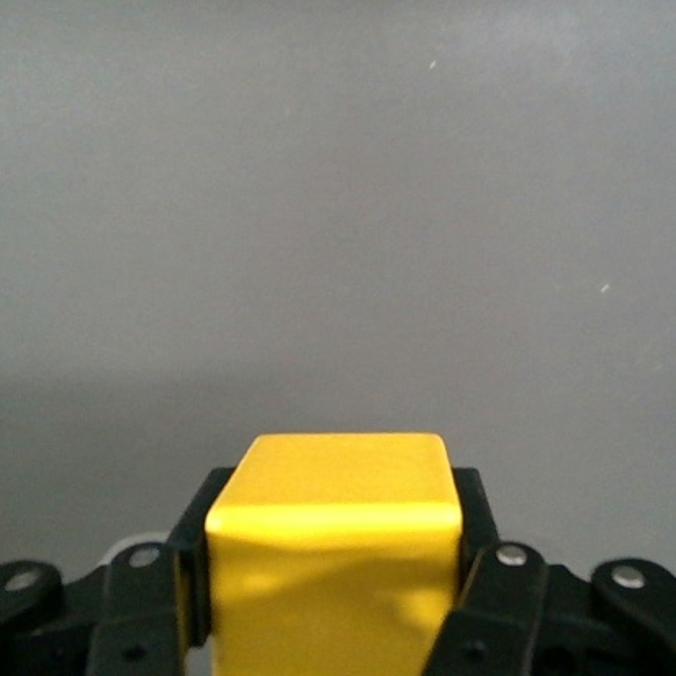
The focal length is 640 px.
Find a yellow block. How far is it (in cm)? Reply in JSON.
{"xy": [333, 529], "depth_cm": 12.0}
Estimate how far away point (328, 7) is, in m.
0.501
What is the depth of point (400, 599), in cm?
12.1
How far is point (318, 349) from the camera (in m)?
0.553
